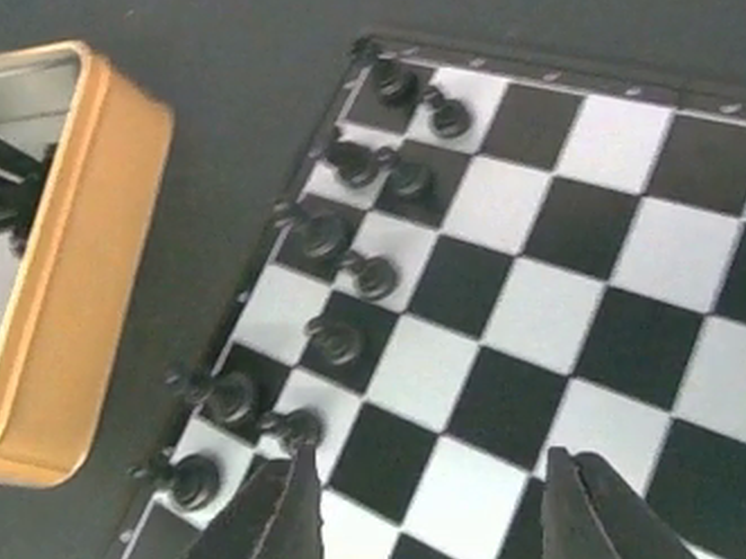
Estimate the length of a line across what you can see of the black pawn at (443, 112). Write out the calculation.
Actual size ≈ 2.1 cm
Opposite edges: (423, 92), (462, 132)
Size in the image = √((462 - 423)² + (132 - 92)²) = 56 px
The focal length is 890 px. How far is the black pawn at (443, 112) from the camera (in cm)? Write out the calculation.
Distance from the camera = focal length · actual size / size in the image = 890 · 2.1 / 56 = 33.4 cm
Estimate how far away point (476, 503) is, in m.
0.265
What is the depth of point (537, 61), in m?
0.325
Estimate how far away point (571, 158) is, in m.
0.301
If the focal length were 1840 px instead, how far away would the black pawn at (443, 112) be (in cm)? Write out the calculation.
Distance from the camera = focal length · actual size / size in the image = 1840 · 2.1 / 56 = 69.0 cm
